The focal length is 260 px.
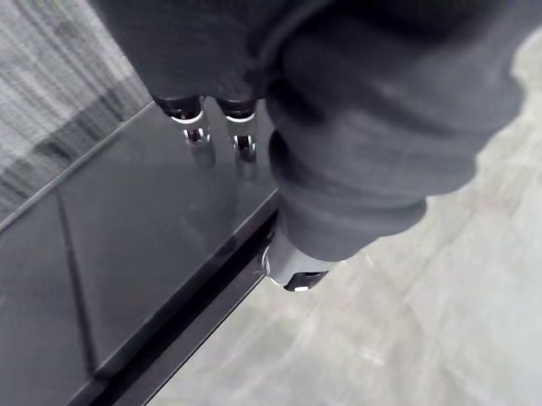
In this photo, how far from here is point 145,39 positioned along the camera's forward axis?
6.9 cm

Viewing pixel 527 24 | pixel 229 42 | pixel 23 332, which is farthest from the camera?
pixel 23 332

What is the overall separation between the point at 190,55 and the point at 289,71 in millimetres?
31

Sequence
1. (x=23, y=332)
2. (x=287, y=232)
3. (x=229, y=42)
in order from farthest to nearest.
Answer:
1. (x=23, y=332)
2. (x=287, y=232)
3. (x=229, y=42)

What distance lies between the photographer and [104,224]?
0.568 feet

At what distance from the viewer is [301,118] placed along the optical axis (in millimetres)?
62

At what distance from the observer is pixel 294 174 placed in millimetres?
74

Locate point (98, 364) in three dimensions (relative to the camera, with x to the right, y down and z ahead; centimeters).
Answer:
(-8.5, 7.3, 12.1)

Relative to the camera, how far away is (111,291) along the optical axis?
0.14 metres

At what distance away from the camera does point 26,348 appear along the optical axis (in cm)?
13.8

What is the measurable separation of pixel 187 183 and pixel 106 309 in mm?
85

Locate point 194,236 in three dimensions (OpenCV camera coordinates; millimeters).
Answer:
(-48, 15, 146)

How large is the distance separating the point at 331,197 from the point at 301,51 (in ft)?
0.12

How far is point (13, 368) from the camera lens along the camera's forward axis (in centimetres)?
13.4

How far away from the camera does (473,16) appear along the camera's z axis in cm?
3.7

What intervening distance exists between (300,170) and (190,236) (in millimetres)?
98

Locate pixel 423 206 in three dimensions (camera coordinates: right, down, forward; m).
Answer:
(0.045, -0.001, 0.078)

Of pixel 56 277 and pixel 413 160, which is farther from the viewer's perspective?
pixel 56 277

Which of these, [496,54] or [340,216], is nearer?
[496,54]

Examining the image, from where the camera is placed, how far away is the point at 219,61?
7.1 cm

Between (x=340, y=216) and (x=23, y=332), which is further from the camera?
(x=23, y=332)

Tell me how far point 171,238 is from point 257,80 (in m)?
0.11

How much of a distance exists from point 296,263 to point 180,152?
130 mm
